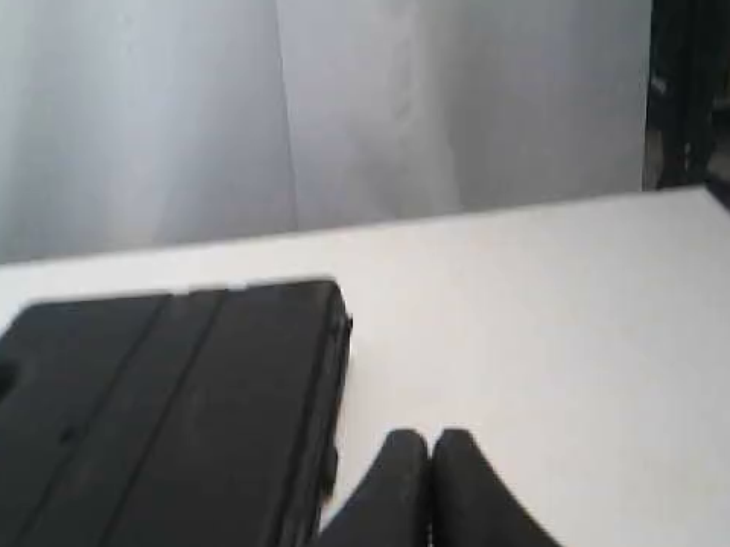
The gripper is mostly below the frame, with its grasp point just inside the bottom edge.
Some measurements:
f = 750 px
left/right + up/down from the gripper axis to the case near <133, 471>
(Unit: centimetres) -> Move the gripper 13.2 centimetres to the left and 11.6 centimetres down.
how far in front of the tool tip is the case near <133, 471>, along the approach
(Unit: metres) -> Around 0.205 metres to go.
